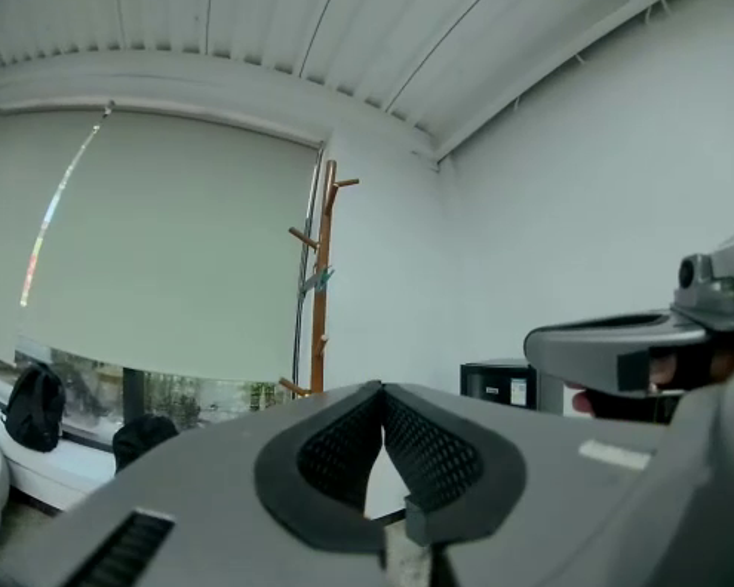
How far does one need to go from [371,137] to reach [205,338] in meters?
1.781

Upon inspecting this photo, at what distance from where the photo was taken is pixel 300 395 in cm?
52.4

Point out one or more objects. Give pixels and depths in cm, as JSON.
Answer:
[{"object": "stand", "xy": [321, 273], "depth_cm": 49.1}]

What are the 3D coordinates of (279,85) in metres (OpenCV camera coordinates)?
(-0.627, -1.432, 1.123)

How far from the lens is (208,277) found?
3.558ft

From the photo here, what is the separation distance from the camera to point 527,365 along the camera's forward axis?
2.499 ft

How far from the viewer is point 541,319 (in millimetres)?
1046

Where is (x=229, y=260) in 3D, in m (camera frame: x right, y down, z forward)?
(-0.783, -0.178, 1.148)

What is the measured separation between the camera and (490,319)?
4.375ft

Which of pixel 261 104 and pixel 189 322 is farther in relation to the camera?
pixel 261 104

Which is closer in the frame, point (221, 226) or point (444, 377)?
point (221, 226)

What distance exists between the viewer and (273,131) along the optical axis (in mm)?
1322

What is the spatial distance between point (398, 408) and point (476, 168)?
6.370ft

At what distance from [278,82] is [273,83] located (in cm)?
3.8

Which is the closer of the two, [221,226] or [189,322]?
[189,322]

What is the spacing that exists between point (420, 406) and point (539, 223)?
148.4cm

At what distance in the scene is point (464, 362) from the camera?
145.3 centimetres

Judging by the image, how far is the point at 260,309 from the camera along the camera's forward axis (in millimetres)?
1194
